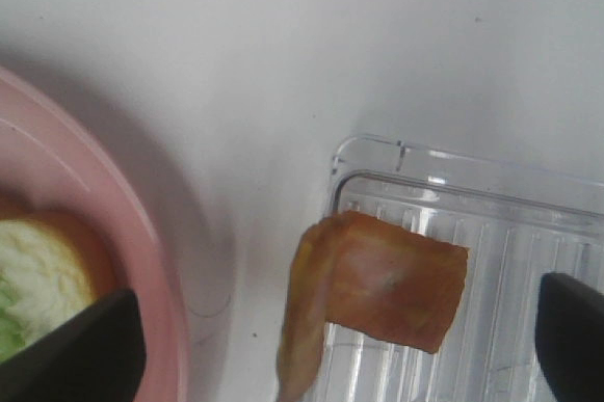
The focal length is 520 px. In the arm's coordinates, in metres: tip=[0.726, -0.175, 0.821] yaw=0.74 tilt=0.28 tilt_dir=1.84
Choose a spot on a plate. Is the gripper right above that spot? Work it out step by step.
Plate: at (54, 164)
Spot straight below the gripper: (328, 305)
Gap right in the picture ≈ -0.084 m
Gap up in the picture ≈ 0.029 m
Picture right, in the arm's axes = (cos(yaw), sin(yaw)) = (cos(0.74), sin(0.74)) = (0.738, 0.674)
Picture up, in the arm's axes = (-sin(yaw), cos(yaw)) = (-0.674, 0.738)
Move = gap right × picture right + gap up × picture up = -0.084 × (0.738, 0.674) + 0.029 × (-0.674, 0.738) = (-0.082, -0.035) m
Target = tip + move = (0.726, -0.175) + (-0.082, -0.035) = (0.644, -0.210) m
Distance to move = √((-0.082)² + (-0.035)²) = 0.089 m
Lined up (within 0.02 m)? 0.089 ≥ 0.02, so no
